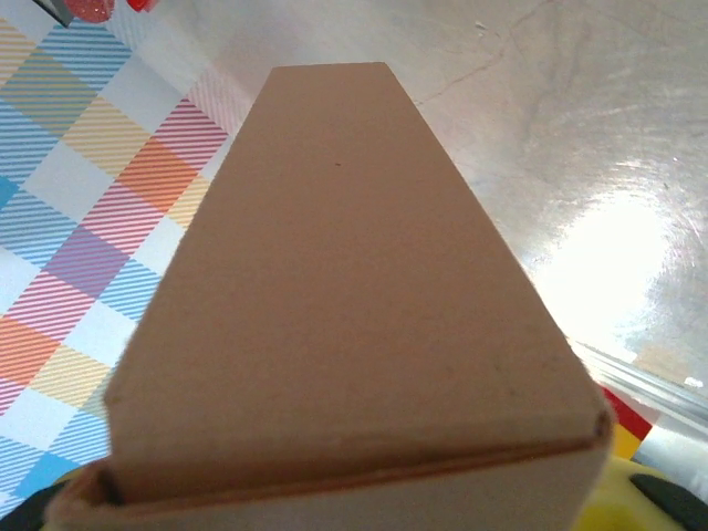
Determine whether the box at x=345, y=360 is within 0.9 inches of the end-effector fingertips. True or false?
False
